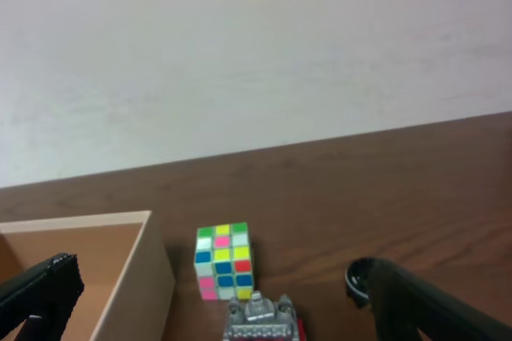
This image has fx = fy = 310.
- What is the lateral distance, with direction, from the gripper tips to the multicoloured cube?
- 3mm right
- What's the approach distance from the fingertips to the multicoloured cube?
- 166mm
